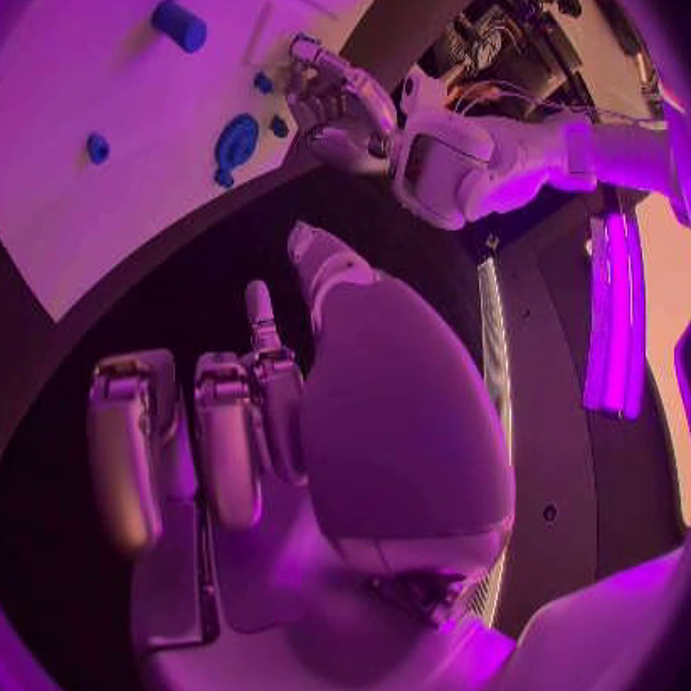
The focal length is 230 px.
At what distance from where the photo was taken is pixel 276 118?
9.13 inches

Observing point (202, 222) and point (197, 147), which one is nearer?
point (197, 147)

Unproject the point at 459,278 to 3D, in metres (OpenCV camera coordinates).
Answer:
(1.030, -0.468, 1.867)

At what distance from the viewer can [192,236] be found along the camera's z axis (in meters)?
0.29

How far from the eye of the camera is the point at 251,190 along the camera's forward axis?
0.35 m

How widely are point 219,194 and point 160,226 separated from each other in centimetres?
9.7

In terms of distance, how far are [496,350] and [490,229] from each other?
1.22 metres

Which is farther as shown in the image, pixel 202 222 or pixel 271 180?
pixel 271 180

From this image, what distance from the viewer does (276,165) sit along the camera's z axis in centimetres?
34.1

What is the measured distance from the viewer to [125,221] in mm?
134

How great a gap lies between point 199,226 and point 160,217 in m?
0.12

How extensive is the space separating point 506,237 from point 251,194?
2748mm

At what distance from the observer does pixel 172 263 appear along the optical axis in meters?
0.26

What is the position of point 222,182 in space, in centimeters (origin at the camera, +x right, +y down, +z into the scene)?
(-14.8, -16.1, 22.3)

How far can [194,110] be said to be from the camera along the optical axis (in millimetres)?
123

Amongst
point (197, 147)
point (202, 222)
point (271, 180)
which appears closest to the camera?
point (197, 147)

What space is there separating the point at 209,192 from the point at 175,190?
6.6 centimetres

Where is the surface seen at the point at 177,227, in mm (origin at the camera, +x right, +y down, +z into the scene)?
(-230, -130, 240)

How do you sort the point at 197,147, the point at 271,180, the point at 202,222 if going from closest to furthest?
the point at 197,147
the point at 202,222
the point at 271,180

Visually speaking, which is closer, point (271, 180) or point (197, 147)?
point (197, 147)

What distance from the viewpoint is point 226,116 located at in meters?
0.16

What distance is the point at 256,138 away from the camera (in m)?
0.21

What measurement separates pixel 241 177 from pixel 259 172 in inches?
1.89
